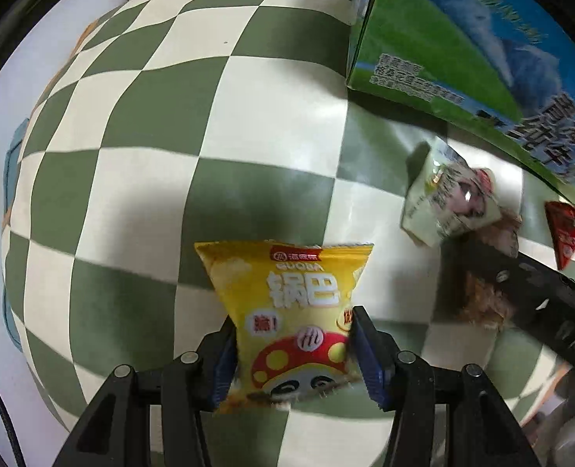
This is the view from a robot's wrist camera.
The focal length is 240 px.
(1) Give me the range from the camera to the surface at (460, 344). I need it in cm. Round it. Number only.
Solution: 13
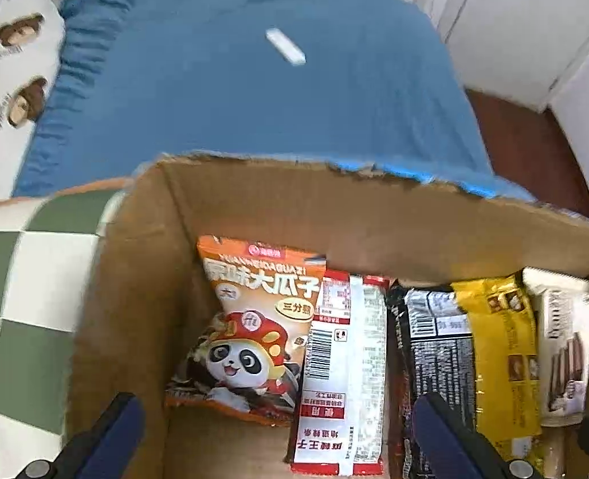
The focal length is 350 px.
(2) Give me the range from the camera to the surface at (101, 380). I need it in cm. Round it. Number only.
Solution: 12
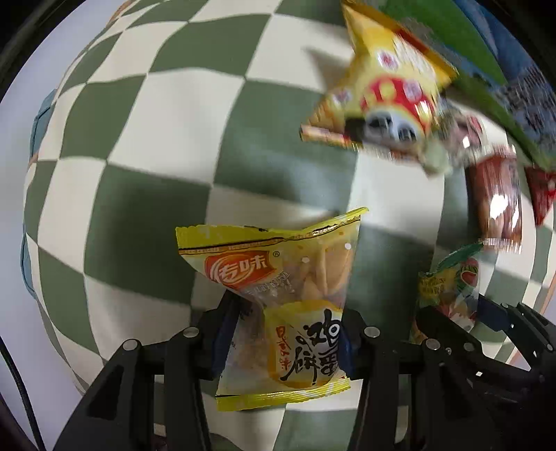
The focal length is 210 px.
(3) Give me the range from the camera to the surface at (426, 264). I need it in cm. Round it. Number only.
Solution: 13
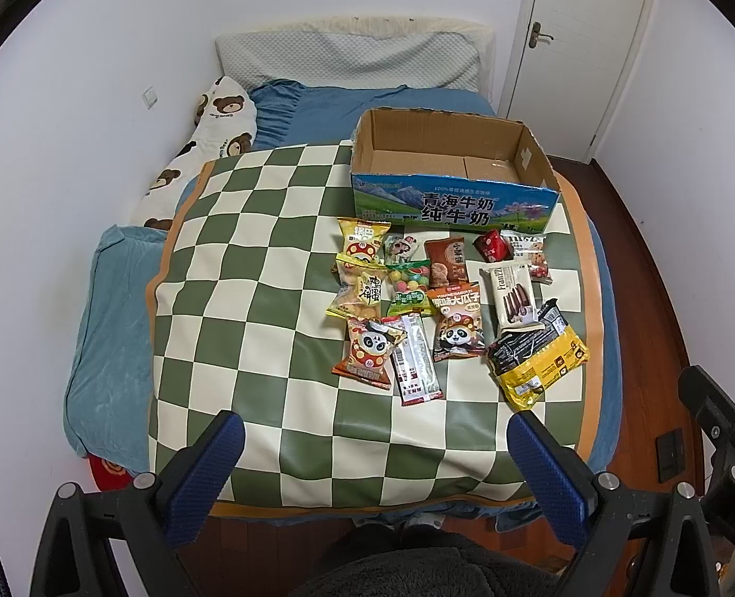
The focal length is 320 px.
(4) Give me the range from the camera to the surface at (591, 182). I need it in cm. Round it. Number only.
Solution: 177
